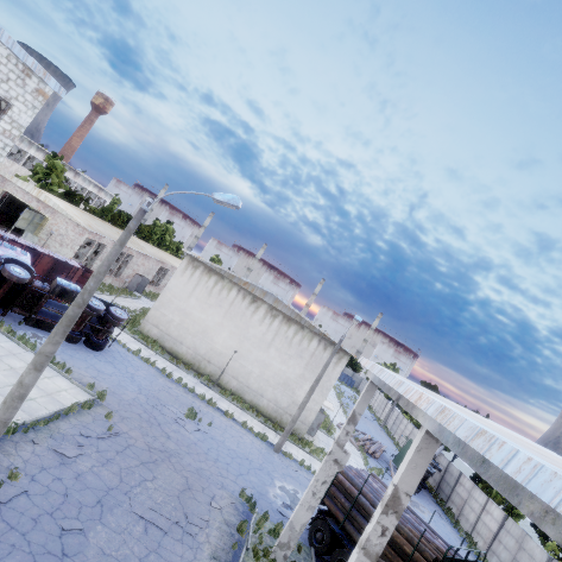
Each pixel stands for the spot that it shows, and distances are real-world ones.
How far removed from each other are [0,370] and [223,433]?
12270 millimetres

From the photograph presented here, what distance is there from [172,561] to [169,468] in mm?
4801

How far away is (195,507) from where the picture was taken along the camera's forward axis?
1508 centimetres

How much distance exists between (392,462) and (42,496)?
40.2 m

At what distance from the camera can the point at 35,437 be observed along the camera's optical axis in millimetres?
13469

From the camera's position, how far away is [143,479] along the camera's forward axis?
14.9 metres

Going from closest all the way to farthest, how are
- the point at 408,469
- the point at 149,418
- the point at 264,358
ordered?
the point at 408,469
the point at 149,418
the point at 264,358

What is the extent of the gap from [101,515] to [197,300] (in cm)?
2138

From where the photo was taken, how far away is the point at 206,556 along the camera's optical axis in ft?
42.6

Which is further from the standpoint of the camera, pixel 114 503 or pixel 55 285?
pixel 55 285

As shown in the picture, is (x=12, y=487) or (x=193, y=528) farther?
(x=193, y=528)

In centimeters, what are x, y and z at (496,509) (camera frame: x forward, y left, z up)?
(3160, -1779, -1877)

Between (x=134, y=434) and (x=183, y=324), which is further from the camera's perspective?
(x=183, y=324)

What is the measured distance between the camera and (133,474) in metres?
14.8

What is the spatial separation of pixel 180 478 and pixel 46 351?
8556 mm

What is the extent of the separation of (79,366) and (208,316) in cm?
1277

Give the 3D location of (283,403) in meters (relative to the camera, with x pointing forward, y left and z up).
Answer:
(31.27, -0.27, -9.90)

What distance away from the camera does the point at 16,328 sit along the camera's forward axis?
809 inches

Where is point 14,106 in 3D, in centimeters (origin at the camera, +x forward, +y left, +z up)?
(1541, 1072, 707)

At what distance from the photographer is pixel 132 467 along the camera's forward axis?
49.8 ft

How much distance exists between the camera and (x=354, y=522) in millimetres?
16124

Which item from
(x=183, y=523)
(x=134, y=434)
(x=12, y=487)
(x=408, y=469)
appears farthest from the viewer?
(x=134, y=434)

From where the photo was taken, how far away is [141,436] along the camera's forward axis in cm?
1770
